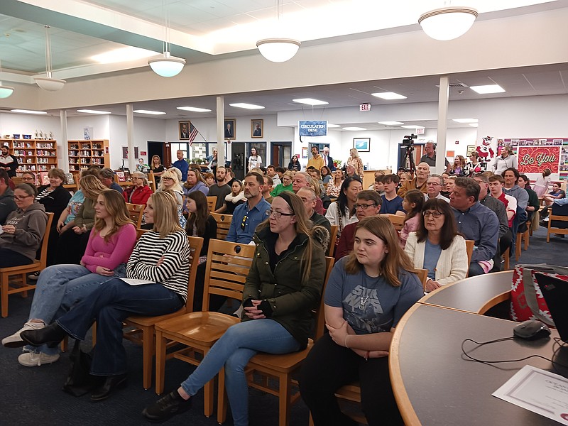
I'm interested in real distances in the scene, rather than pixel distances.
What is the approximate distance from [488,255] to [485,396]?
2.62 meters

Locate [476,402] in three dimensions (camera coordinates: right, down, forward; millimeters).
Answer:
(521, 513, 1146)

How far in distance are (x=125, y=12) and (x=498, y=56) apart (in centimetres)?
567

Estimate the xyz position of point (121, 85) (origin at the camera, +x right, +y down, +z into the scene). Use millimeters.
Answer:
(-4013, -3152, 10492)

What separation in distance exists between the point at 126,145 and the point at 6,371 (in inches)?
610

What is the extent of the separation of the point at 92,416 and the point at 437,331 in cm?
201

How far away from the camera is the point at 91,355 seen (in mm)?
2916

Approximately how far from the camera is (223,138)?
29.7ft

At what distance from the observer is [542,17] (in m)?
5.35

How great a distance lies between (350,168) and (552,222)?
4.03 metres

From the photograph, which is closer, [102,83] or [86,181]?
[86,181]

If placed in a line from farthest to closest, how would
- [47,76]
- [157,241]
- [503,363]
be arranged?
[47,76] → [157,241] → [503,363]

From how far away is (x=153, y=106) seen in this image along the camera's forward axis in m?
12.9

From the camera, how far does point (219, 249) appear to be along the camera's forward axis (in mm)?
2803

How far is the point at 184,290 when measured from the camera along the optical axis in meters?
2.87

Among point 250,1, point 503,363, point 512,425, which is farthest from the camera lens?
point 250,1

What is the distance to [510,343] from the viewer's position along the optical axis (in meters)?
1.51

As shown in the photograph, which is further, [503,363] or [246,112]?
[246,112]

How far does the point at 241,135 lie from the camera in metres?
16.7

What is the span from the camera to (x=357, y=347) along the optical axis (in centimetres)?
196

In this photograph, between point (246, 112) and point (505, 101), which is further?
point (246, 112)

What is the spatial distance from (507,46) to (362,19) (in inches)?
81.7

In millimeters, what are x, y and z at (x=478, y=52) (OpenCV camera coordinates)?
(2659, -2192, 5809)
